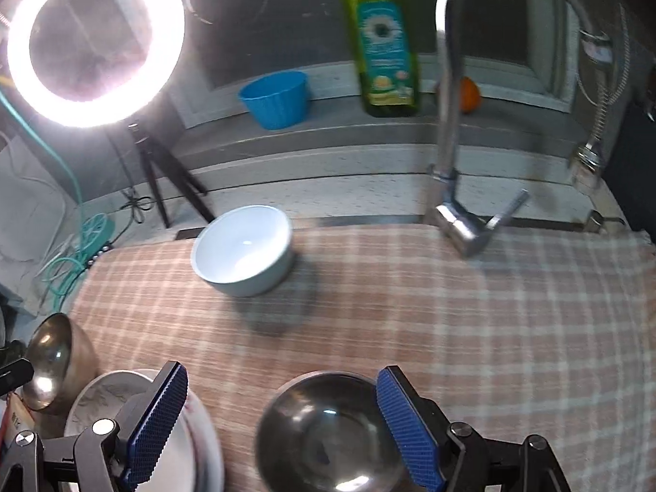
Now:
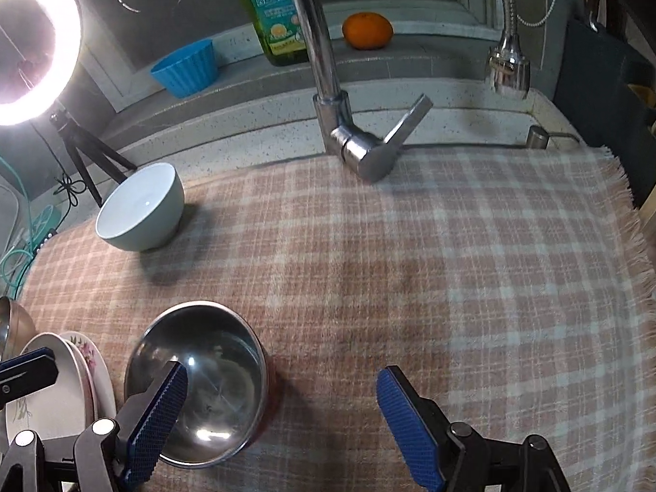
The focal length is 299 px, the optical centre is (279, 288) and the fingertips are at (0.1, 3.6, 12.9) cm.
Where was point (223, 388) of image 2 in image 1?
[342, 444]
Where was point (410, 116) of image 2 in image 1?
[510, 207]
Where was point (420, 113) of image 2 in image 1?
[520, 206]
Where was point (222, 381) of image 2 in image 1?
[340, 437]
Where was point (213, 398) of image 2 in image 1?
[334, 453]
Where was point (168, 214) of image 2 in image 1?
[281, 266]
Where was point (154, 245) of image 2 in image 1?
[257, 292]
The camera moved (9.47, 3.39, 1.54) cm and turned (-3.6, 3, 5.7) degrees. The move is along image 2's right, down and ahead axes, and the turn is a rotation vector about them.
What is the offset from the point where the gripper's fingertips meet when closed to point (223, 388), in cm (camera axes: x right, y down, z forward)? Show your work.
Match in image 1: (342, 444)
Lens distortion: too large to triangulate
Depth by eye ≈ 21.1 cm
Right of the camera ≈ -4.1 cm
Down from the camera ≈ 7.4 cm
From the fingertips = (right, down, depth) - fingertips = (-4.1, 7.4, 21.1) - (0.1, 3.6, 12.9) = (-4.2, 3.8, 8.2) cm
Would closing now pinch that exact spot? no
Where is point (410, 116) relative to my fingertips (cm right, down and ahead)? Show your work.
Match in image 1: (510, 207)
Lens distortion: too large to triangulate
Depth by eye ≈ 20.8 cm
Right of the camera ≈ 11.3 cm
Down from the camera ≈ -14.8 cm
From the fingertips = (right, down, depth) - fingertips = (11.3, -14.8, 20.8) - (0.1, 3.6, 12.9) = (11.2, -18.4, 7.9) cm
Would closing now pinch that exact spot? no
